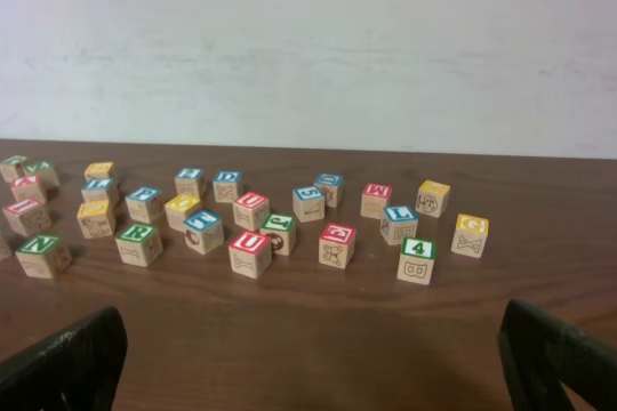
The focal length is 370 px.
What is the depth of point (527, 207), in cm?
46.3
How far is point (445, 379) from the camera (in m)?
0.264
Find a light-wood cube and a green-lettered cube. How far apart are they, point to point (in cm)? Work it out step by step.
Light-wood cube: pixel (473, 226), depth: about 37.4 cm
Green-lettered cube: pixel (138, 240), depth: about 35.7 cm
Difference across the image: about 33.2 cm
Depth difference = 37.4 - 35.7 = 1.7 cm
Straight-line distance = sqrt(difference across the image^2 + depth difference^2) = sqrt(33.2^2 + 1.7^2) = 33.2 cm
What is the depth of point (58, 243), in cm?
35.9
